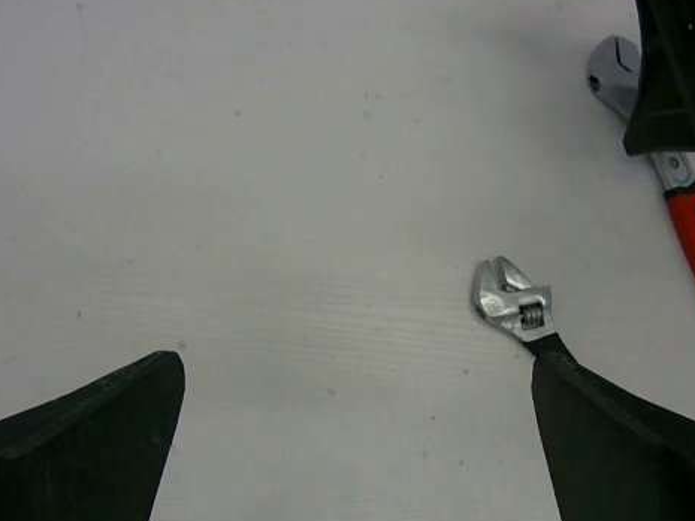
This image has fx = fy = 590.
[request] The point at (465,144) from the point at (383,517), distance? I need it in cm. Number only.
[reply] 24.8
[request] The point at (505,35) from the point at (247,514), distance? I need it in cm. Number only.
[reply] 36.8
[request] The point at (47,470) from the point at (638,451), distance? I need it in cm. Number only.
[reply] 9.2
